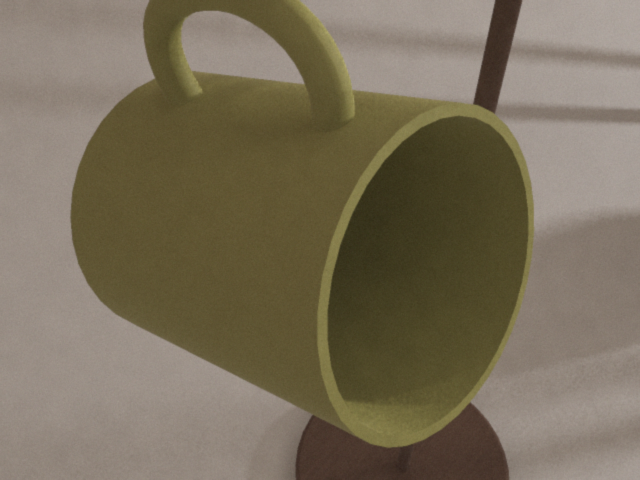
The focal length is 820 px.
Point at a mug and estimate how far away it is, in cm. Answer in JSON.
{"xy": [268, 211], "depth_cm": 18.1}
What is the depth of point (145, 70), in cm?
89.3
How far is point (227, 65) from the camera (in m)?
0.901
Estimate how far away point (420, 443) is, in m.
0.606
